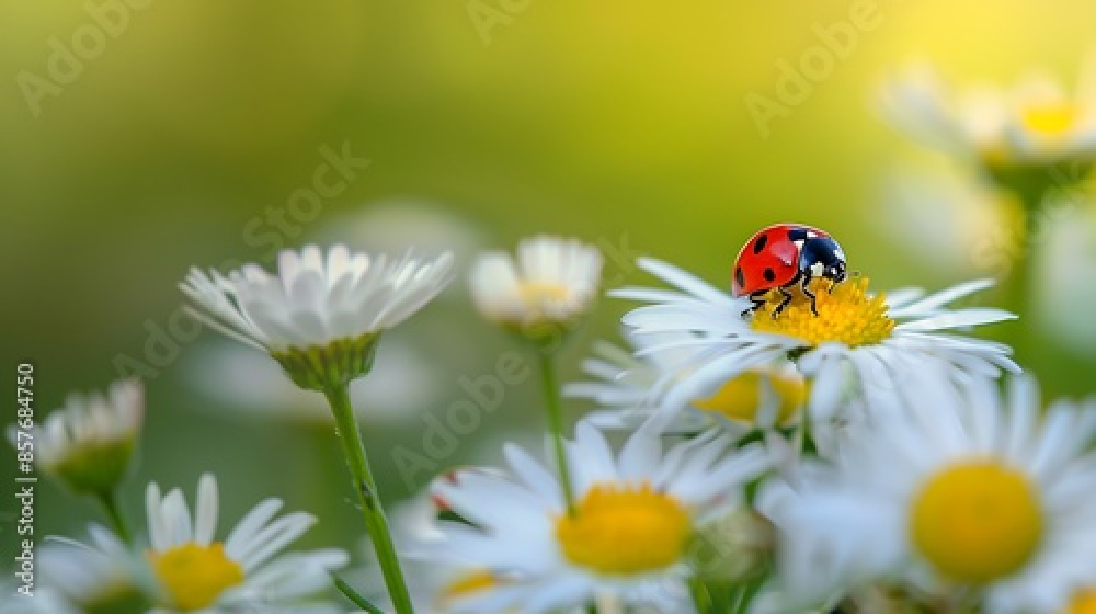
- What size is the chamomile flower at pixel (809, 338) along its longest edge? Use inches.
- ~1.0 inches
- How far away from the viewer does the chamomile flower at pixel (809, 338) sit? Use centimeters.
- ~17.4 centimeters
